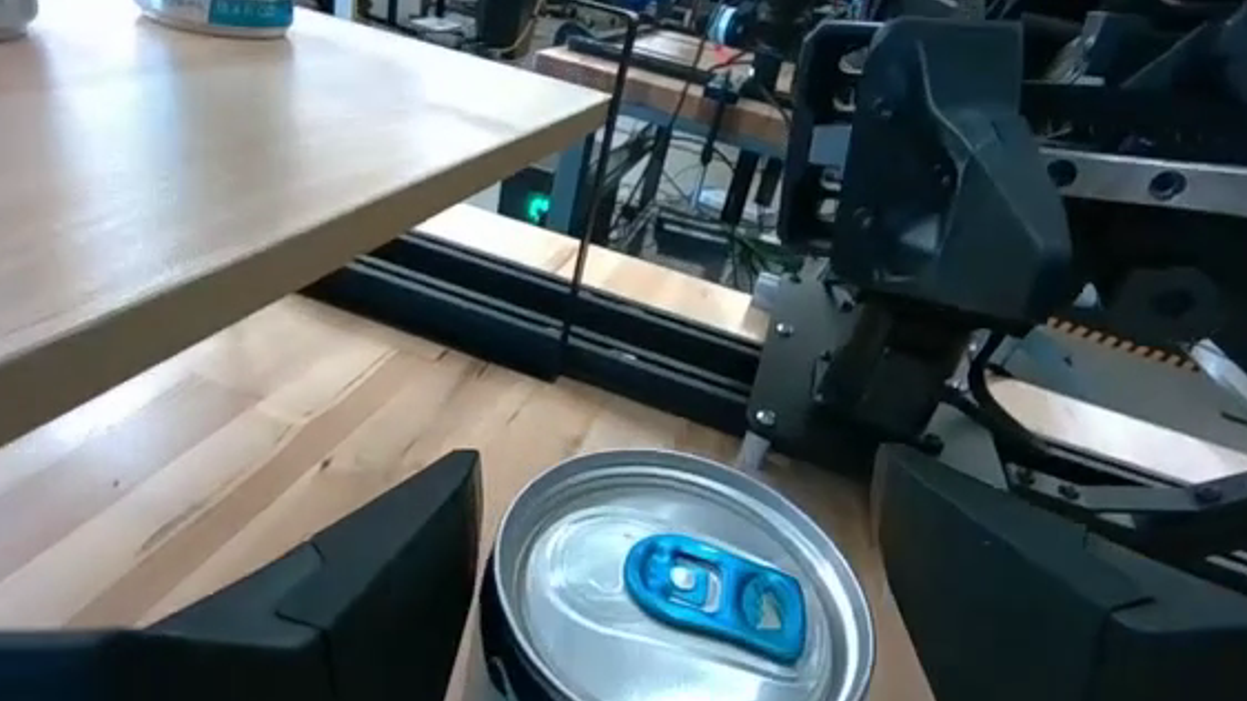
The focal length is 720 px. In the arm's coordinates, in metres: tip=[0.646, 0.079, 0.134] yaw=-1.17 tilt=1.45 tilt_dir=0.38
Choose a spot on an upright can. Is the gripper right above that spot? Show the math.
Upright can: pixel (684, 600)
Where the gripper would land: (675, 485)
Error right in the image ≈ 0.000 m
Error up in the image ≈ -0.022 m
Image right, in the arm's axes = (cos(yaw), sin(yaw)) = (cos(-1.17), sin(-1.17)) = (0.390, -0.921)
Image up, in the arm's axes = (-sin(yaw), cos(yaw)) = (0.921, 0.390)
Move = error right × image right + error up × image up = 0.000 × (0.390, -0.921) + (-0.022) × (0.921, 0.390) = (-0.020, -0.009) m
New position = tip + move = (0.646, 0.079) + (-0.020, -0.009) = (0.626, 0.070) m
Length of the move = √((-0.020)² + (-0.009)²) = 0.022 m
Lined up (within 0.02 m)? 0.022 ≥ 0.02, so no
